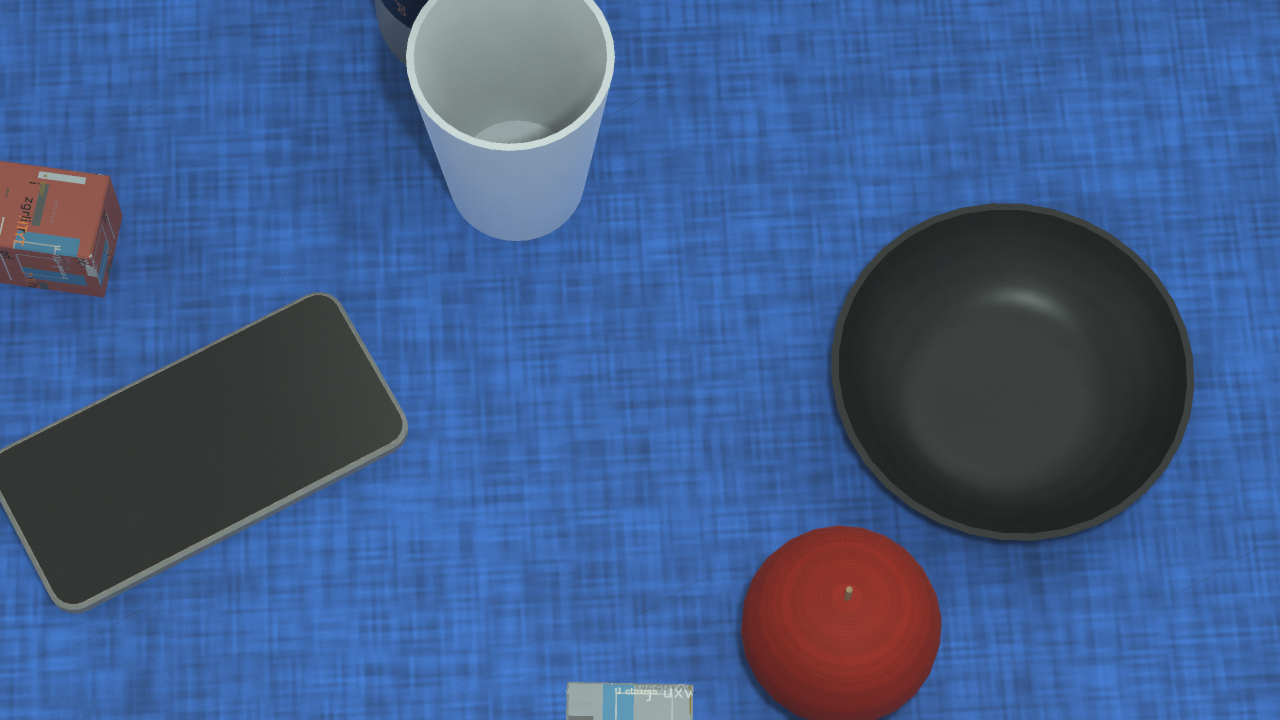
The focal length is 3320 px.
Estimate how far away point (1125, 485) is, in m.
1.34
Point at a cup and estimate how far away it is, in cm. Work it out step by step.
Pixel: (512, 99)
Edges: (423, 120), (600, 120)
Apparent size = 600 − 423 = 177 px
True size ≈ 7.0 cm
Depth = focal length × true size ÷ apparent size = 3320 × 7.0 ÷ 177 = 131.3 cm
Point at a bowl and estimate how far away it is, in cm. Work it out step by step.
Pixel: (1012, 371)
Edges: (832, 371), (1193, 371)
Apparent size = 1193 − 832 = 361 px
True size ≈ 14.7 cm
Depth = focal length × true size ÷ apparent size = 3320 × 14.7 ÷ 361 = 135.2 cm
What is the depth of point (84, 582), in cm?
133.6
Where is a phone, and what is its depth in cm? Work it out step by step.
Pixel: (198, 451)
Edges: (22, 541), (372, 359)
Apparent size = √((372 − 22)² + (541 − 359)²) = 394 px
True size ≈ 16.1 cm
Depth = focal length × true size ÷ apparent size = 3320 × 16.1 ÷ 394 = 135.7 cm
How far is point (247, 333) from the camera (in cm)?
137.7
